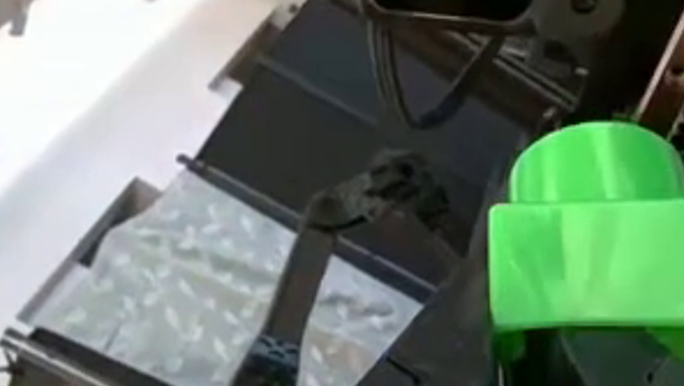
Is the spot at (502, 317) farther from the camera than the spot at (98, 223), or is it the other way around?
Answer: The spot at (98, 223).
For this image, determine the depth of the spot at (343, 317). (in m)
Answer: 2.74 metres.
Pick the nearer of the spot at (165, 75) and the spot at (668, 26).
Answer: The spot at (668, 26).
If you stretched a string from the spot at (668, 26) straight to the spot at (343, 317), how long would it be, in m?
Answer: 2.62 metres.
The spot at (567, 241) or the spot at (315, 125): which one is farther away from the camera?
Answer: The spot at (315, 125).
Not the pixel distance, the real one: how far is the spot at (567, 241) from the spot at (98, 223), in m?
Answer: 3.61 metres.
